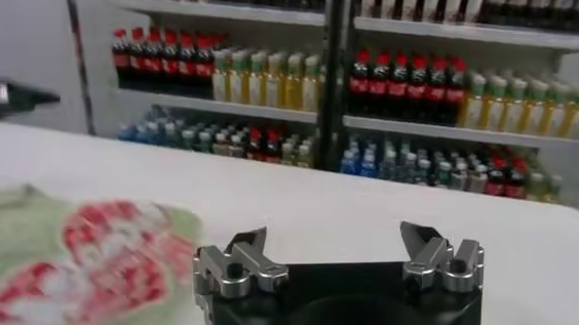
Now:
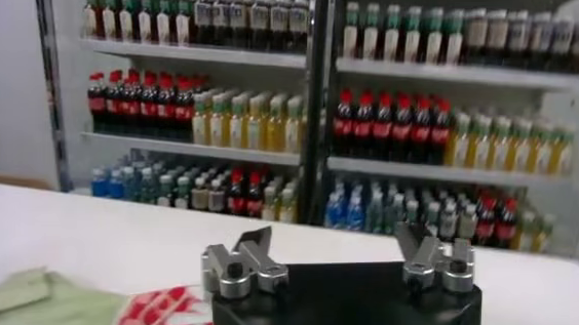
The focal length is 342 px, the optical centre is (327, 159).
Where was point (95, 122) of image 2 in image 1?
[120, 78]
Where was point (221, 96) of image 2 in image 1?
[240, 54]
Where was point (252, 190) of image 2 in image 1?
[270, 146]
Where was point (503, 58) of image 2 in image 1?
[523, 18]
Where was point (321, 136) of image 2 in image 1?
[338, 95]
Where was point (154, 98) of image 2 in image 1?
[176, 55]
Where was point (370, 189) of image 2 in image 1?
[383, 147]
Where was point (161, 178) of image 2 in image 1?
[184, 134]
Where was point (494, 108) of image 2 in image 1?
[510, 69]
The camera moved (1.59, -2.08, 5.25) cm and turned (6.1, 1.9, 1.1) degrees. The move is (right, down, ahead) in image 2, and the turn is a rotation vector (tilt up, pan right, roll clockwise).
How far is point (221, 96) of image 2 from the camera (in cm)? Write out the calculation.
In image 1: (240, 54)
Lens distortion: small
With the camera's turn undone = (240, 54) rotated by (-6.1, -1.9, -1.1) degrees = (229, 94)
Shift in x = 229 - 221 = 8 px, too small to triangulate
Depth by eye ≈ 129.5 cm
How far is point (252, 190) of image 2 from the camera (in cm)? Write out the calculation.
In image 1: (270, 146)
Lens distortion: small
With the camera's turn undone = (270, 146) rotated by (-6.1, -1.9, -1.1) degrees = (258, 184)
Shift in x = 258 - 252 = 6 px, too small to triangulate
Depth by eye ≈ 132.9 cm
